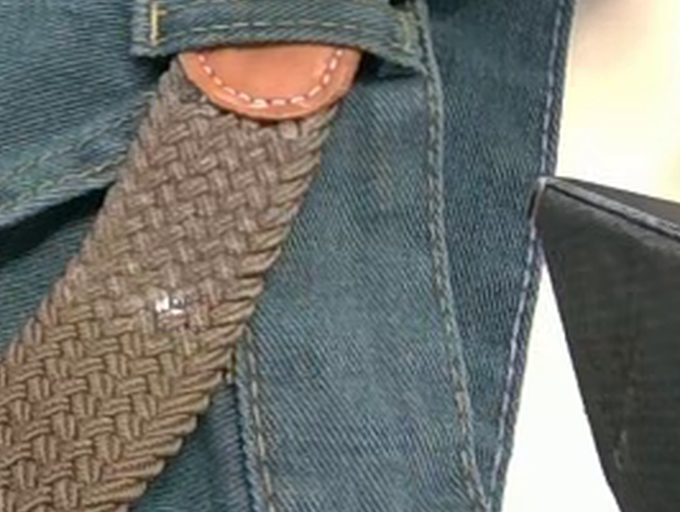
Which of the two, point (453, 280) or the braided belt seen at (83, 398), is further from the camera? Point (453, 280)
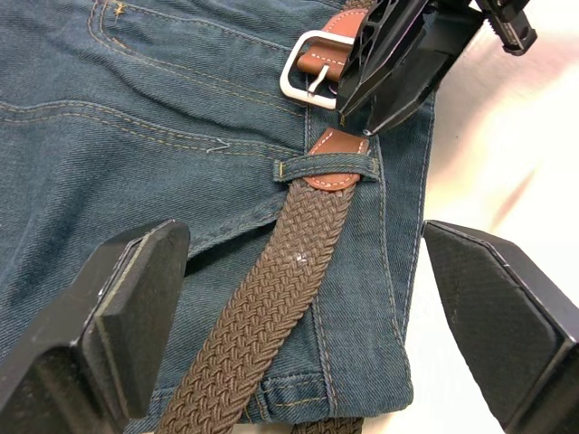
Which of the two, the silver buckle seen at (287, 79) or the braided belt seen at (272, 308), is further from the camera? The silver buckle
